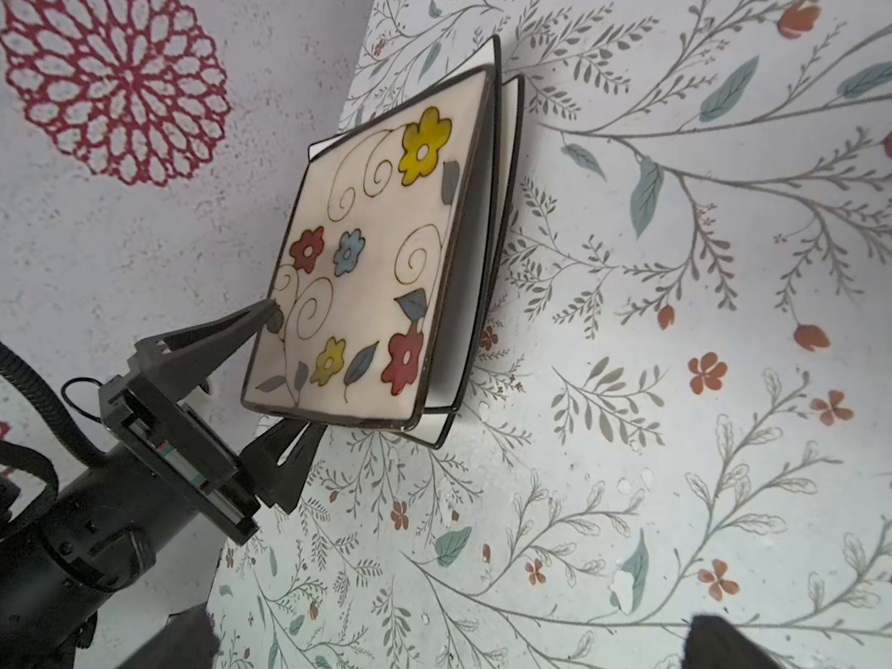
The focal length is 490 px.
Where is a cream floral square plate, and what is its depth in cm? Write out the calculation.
Position in the image: (342, 359)
Edge pixels: (325, 421), (418, 96)
Size in pixels = sqrt((418 - 325)^2 + (421 - 96)^2) = 338 px
True size ≈ 21.8 cm
Depth = focal length * true size / size in pixels = 490 * 21.8 / 338 = 31.6 cm
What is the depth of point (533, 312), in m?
0.29
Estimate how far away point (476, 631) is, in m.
0.27
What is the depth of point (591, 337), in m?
0.26
